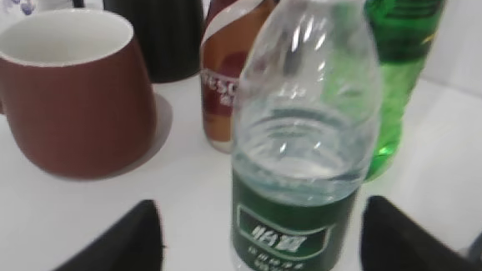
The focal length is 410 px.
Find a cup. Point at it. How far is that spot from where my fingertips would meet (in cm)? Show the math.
Where the fingertips would meet: at (264, 231), depth ≈ 12.1 cm
Cup: at (77, 96), depth ≈ 22.6 cm
Forward = object depth - fingertip depth = 22.6 - 12.1 = 10.5 cm
Right of the fingertips ≈ -10.4 cm
Down from the fingertips ≈ -5.3 cm
Distance = sqrt(forward^2 + right^2 + down^2) = sqrt(10.5^2 + (-10.4)^2 + (-5.3)^2) = 15.7 cm
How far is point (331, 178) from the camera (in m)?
0.136
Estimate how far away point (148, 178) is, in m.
0.262
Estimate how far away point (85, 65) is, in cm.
22.1
